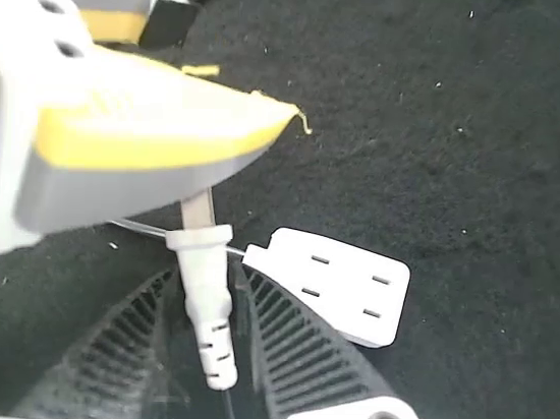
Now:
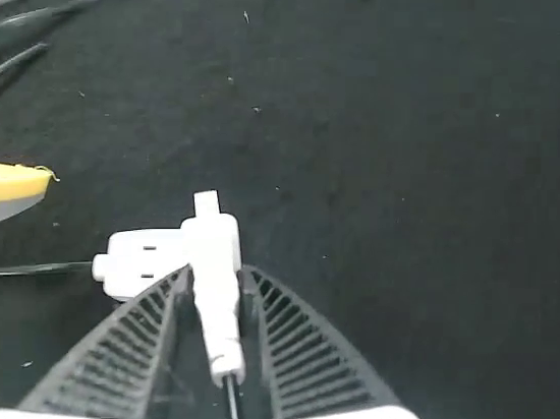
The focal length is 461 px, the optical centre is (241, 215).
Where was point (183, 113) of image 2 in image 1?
[376, 108]
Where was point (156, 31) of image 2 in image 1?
[367, 1]
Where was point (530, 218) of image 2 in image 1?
out of view
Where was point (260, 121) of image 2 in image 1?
[464, 146]
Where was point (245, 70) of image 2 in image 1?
[461, 80]
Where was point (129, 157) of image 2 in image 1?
[301, 139]
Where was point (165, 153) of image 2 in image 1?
[343, 147]
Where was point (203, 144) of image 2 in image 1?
[389, 152]
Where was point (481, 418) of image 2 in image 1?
out of view
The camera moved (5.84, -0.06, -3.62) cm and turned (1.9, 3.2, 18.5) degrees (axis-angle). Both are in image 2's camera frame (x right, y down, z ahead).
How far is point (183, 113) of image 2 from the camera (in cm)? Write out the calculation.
Match in image 1: (376, 108)
Lens distortion: small
Without the rotation = (376, 108) rotated by (-1.9, -3.2, -18.5) degrees = (310, 93)
Shift in x = 310 - 183 = 127 px
Pixels from centre = 310 - 241 = 69 px
Depth = (focal length * move right - pixels from centre * move ahead) / shift = (461 * 5.84 - 69 * (-3.62)) / 127 = (2692.24 - (-249.78)) / 127 = 2942.02 / 127 = 23.2 cm
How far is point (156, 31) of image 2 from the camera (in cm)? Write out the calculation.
Match in image 1: (367, 1)
Lens distortion: small
Without the rotation = (367, 1) rotated by (-1.9, -3.2, -18.5) degrees = (269, -3)
Shift in x = 269 - 156 = 113 px
Pixels from centre = 269 - 241 = 28 px
Depth = (focal length * move right - pixels from centre * move ahead) / shift = (461 * 5.84 - 28 * (-3.62)) / 113 = (2692.24 - (-101.36)) / 113 = 2793.6 / 113 = 24.7 cm
